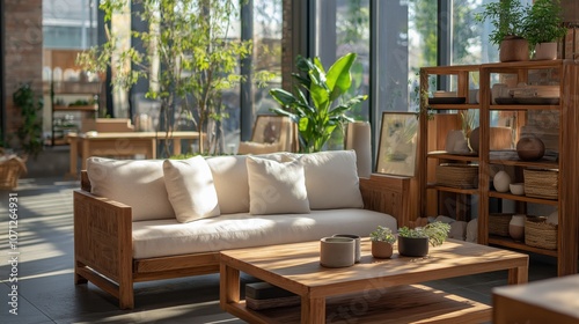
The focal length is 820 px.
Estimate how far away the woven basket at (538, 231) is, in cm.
555.9
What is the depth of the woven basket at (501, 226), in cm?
600.4
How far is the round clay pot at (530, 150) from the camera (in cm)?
570.7
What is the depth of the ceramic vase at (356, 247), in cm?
411.3
